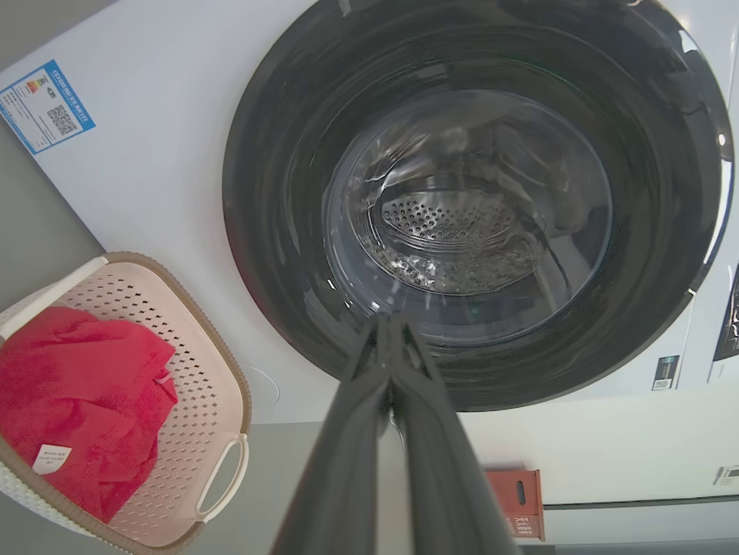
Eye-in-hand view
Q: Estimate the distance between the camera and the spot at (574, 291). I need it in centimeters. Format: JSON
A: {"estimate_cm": 40.5}
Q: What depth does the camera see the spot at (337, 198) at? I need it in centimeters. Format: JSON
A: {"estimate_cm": 41.1}
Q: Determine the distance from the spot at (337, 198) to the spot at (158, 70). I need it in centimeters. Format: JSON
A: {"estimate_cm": 20.8}
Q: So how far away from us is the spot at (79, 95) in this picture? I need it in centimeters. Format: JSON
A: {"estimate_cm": 39.0}
